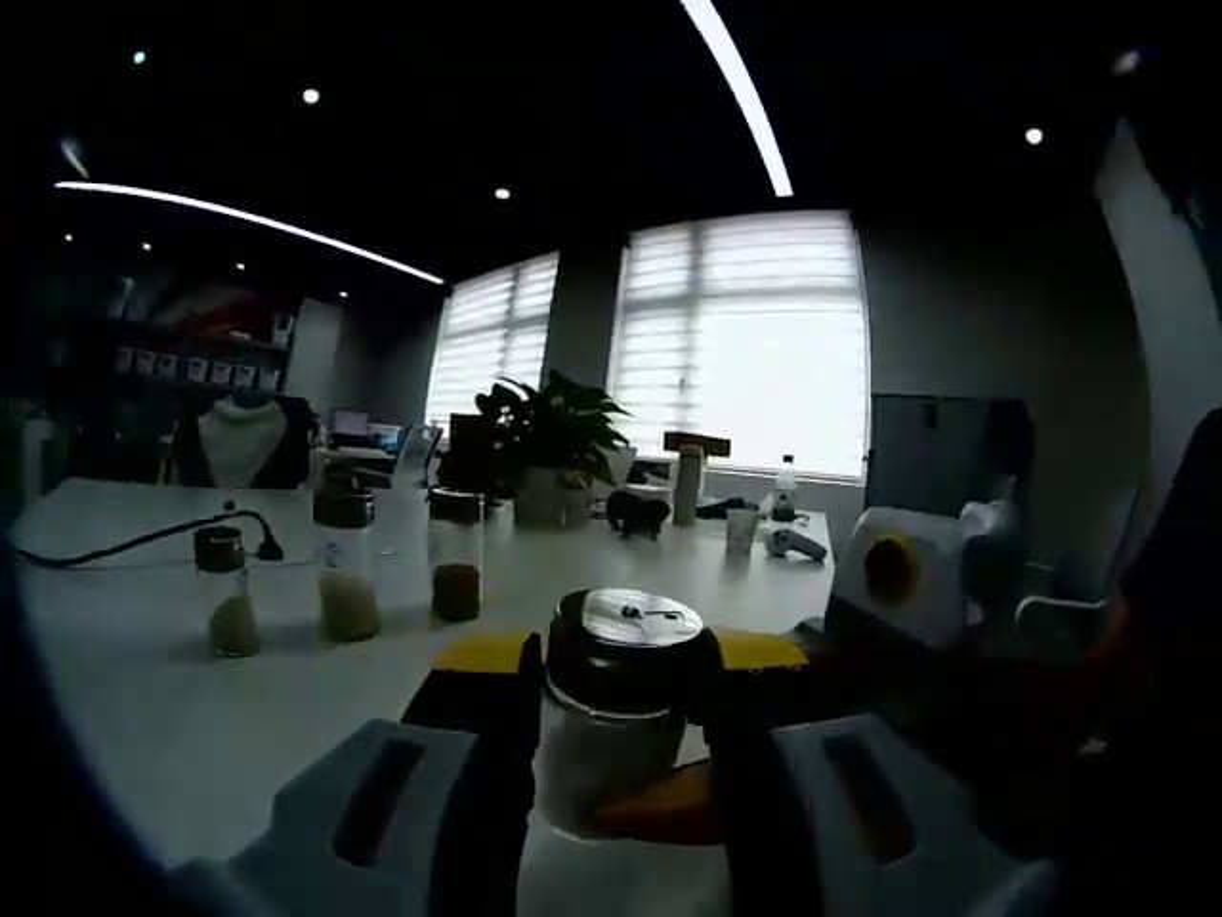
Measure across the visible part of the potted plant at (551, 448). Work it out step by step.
Real size ≈ 30.3 cm
Edge pixels: (495, 463), (615, 431)
Size in pixels = √((615 − 495)² + (463 − 431)²) = 124 px
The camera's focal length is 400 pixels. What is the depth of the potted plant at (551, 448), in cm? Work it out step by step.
Distance from the camera = focal length × real size ÷ size in pixels = 400 × 30.3 ÷ 124 = 97.7 cm
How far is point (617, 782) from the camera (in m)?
0.089
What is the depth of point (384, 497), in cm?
92.0
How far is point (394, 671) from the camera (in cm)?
22.3
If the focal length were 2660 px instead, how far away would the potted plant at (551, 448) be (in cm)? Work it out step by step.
Distance from the camera = focal length × real size ÷ size in pixels = 2660 × 30.3 ÷ 124 = 650.0 cm
